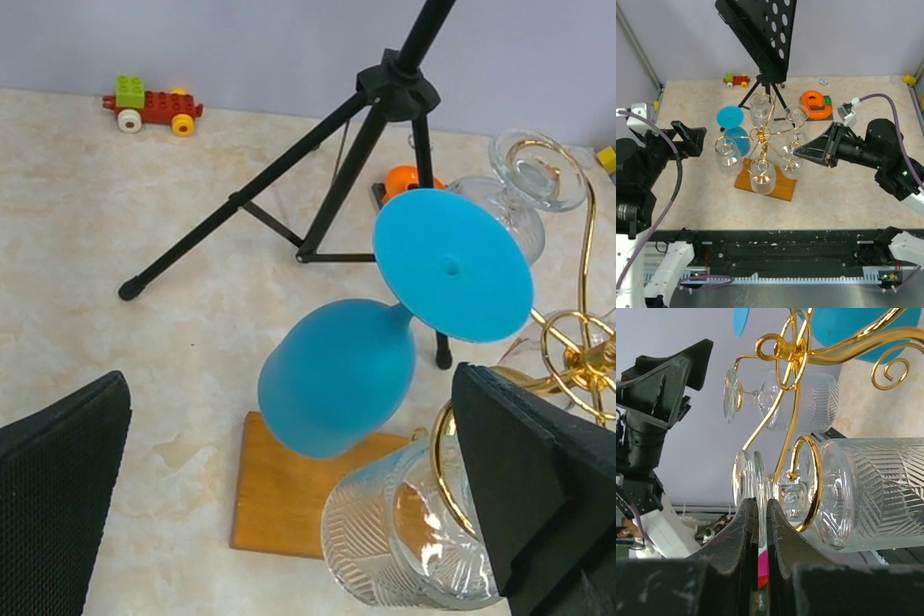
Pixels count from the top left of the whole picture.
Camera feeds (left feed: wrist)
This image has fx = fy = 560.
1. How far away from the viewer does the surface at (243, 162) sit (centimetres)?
Depth: 71.0 cm.
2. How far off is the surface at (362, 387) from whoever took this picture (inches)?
Roughly 11.7 in from the viewpoint.
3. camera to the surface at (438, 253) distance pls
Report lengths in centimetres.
23.5 cm.
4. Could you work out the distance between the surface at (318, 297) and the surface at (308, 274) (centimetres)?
It's about 3.3 cm.
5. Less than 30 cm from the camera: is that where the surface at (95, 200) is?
no
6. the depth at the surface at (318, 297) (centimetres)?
I'd estimate 63.8 cm.
